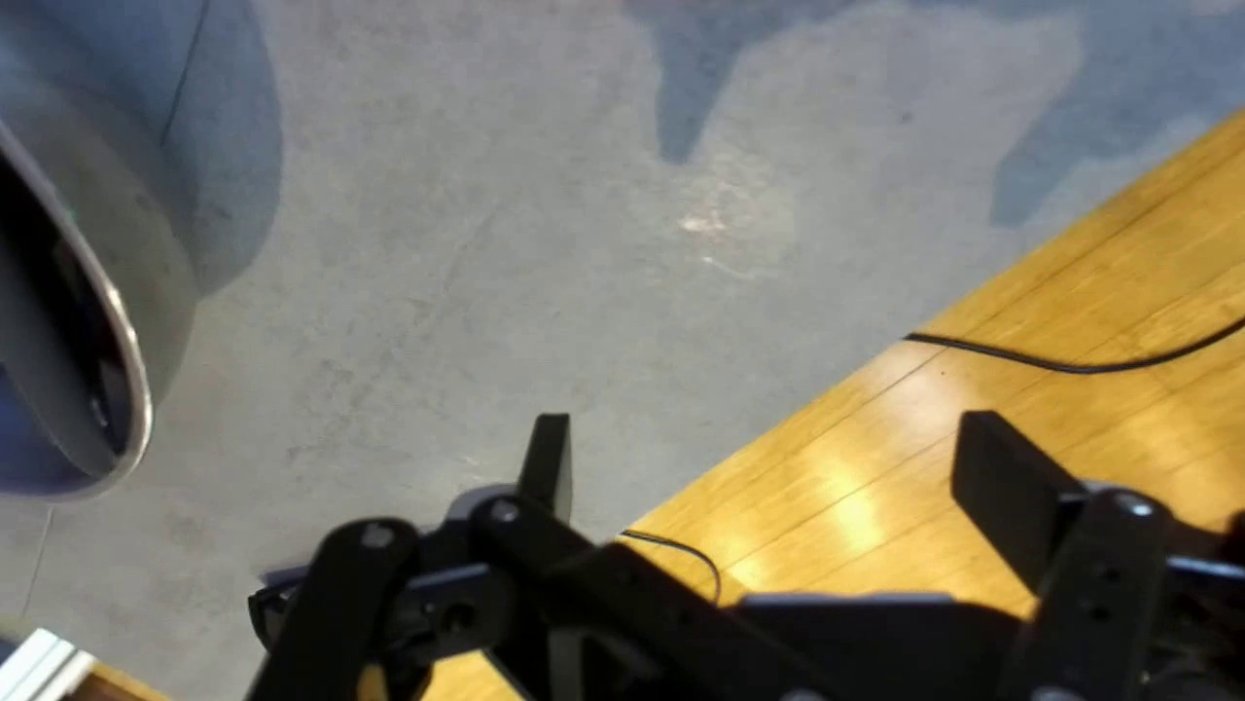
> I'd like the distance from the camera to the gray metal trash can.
17.9 cm
